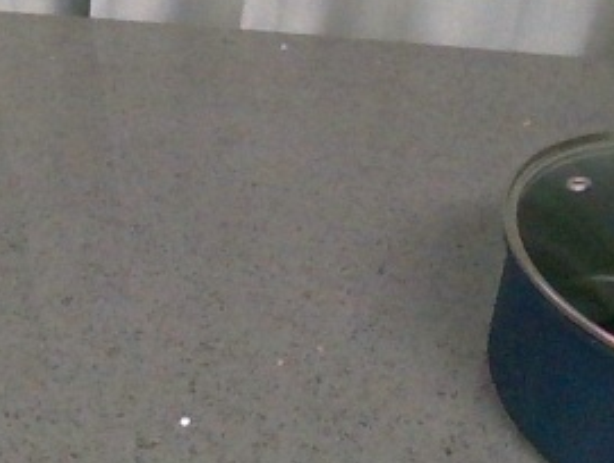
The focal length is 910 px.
Query: Of the two, the surface at (19, 275) and the surface at (535, 461), which one is farther back? Answer in JSON.
Result: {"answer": "surface at (19, 275)"}
Query: Please tell me the depth of the surface at (540, 187) as seen from the camera. Measure in centimetres. Answer in JSON.
Result: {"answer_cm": 42.3}
Query: Depth of the surface at (69, 41) from the viewer (centimetres)? Answer in JSON.
Result: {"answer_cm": 72.5}
Query: Camera distance of the surface at (103, 264) (centimetres)? Answer in JSON.
Result: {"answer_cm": 48.6}
